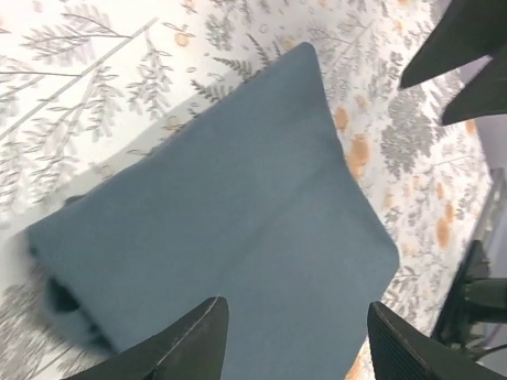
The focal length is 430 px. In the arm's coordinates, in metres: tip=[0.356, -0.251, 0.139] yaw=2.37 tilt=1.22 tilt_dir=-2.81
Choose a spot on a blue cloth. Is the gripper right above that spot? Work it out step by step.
Blue cloth: pixel (246, 212)
Spot straight below the gripper: (138, 306)
Error right in the picture ≈ 0.070 m
Error up in the picture ≈ 0.058 m
Picture right, in the arm's axes = (cos(yaw), sin(yaw)) = (cos(2.37), sin(2.37)) = (-0.717, 0.697)
Picture up, in the arm's axes = (-sin(yaw), cos(yaw)) = (-0.697, -0.717)
Move = error right * picture right + error up * picture up = 0.070 * (-0.717, 0.697) + 0.058 * (-0.697, -0.717) = (-0.091, 0.007) m
New position = tip + move = (0.356, -0.251) + (-0.091, 0.007) = (0.265, -0.244) m
Distance to move = sqrt((-0.091)^2 + 0.007^2) = 0.091 m
Lined up (within 0.02 m)? 0.091 >= 0.02, so no
